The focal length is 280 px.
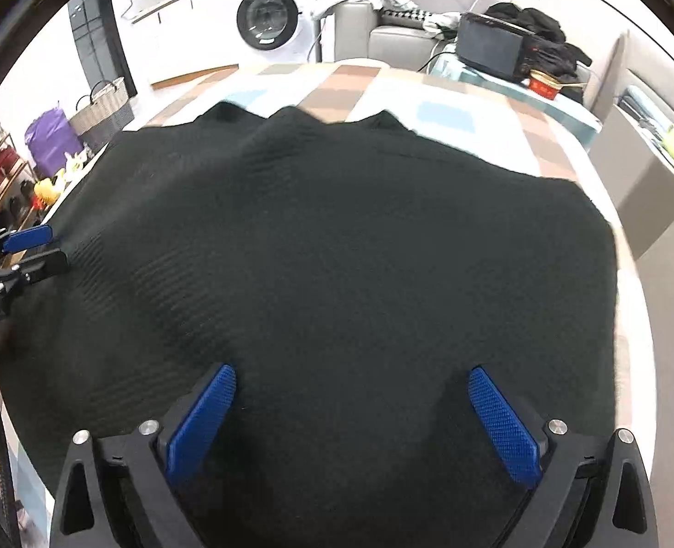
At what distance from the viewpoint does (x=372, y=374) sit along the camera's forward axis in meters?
0.110

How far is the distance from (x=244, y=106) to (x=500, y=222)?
311 mm

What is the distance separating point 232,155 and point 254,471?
186 millimetres

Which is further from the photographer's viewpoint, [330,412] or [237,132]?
[237,132]

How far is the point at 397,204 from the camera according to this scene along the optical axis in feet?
0.501

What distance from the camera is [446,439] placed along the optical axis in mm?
96

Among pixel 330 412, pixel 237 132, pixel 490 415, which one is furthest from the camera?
pixel 237 132

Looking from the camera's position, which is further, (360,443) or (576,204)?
(576,204)

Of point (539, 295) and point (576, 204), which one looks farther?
point (576, 204)

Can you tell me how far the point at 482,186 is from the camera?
6.32 inches

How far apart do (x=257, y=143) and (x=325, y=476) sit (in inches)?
7.90

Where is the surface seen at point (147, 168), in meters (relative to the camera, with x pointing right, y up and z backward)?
(-0.167, 0.094, -0.193)

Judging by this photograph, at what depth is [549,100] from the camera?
572 millimetres

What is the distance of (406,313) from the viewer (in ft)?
0.400

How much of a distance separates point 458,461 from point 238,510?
0.098 metres

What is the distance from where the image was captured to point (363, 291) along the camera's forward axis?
4.98 inches

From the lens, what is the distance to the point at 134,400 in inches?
3.98

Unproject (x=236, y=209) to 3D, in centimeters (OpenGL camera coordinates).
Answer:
(-5.9, 3.8, -15.4)

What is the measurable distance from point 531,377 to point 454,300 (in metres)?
0.056

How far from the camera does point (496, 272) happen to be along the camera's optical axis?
0.130 meters

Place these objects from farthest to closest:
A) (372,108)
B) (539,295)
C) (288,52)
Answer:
(288,52) → (372,108) → (539,295)

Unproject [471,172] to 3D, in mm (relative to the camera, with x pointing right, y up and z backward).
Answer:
(91, 72, -168)

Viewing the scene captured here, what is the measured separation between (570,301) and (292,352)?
0.155m
